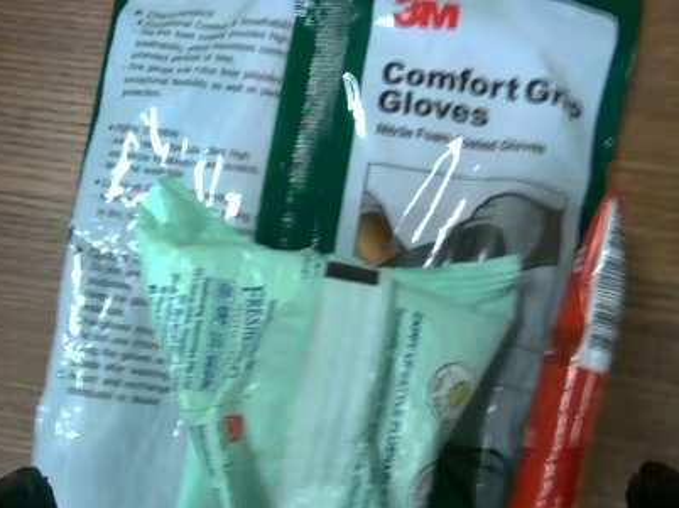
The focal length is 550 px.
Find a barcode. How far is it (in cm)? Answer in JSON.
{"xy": [605, 296], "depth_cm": 10.4}
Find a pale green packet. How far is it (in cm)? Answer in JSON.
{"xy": [328, 351], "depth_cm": 10.1}
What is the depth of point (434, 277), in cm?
11.4
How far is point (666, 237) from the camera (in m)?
0.138
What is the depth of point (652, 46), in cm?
14.2
